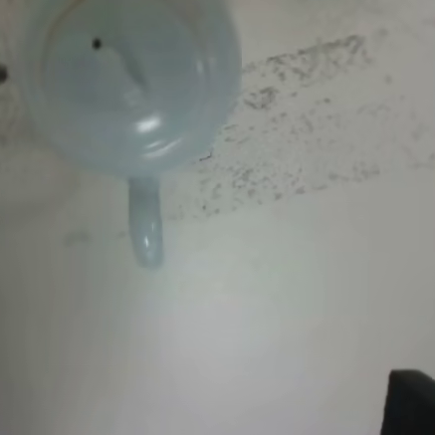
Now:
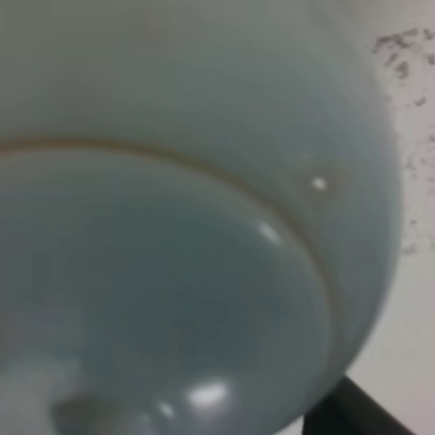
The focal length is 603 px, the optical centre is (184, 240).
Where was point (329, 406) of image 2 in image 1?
on the gripper
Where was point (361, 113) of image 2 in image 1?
[265, 99]
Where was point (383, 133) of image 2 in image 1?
[278, 112]
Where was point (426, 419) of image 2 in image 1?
[333, 343]
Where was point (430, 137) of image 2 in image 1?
[302, 116]
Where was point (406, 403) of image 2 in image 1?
[316, 325]
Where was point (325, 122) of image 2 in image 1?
[246, 102]
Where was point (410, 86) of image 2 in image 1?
[288, 85]
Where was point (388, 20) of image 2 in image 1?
[273, 49]
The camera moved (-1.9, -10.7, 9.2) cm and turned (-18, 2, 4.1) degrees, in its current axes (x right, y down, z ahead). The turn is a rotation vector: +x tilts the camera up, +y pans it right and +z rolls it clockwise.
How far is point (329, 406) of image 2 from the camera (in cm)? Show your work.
In image 1: it moves with the camera, so can't triangulate
Depth ~ 10.4 cm
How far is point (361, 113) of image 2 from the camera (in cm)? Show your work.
In image 1: (265, 99)
Lens distortion: small
Corrected for the turn = (265, 99) rotated by (18, -2, -4.1) degrees = (234, -129)
Shift in y = -129 - 113 = -242 px
Pixels from centre = -129 - 240 = -369 px
Depth = (focal length * move down - pixels from centre * move ahead) / shift = (603 * (-10.7) - (-369) * 9.2) / (-242) = (-6452.1 - (-3394.8)) / (-242) = -3057.3 / (-242) = 12.6 cm
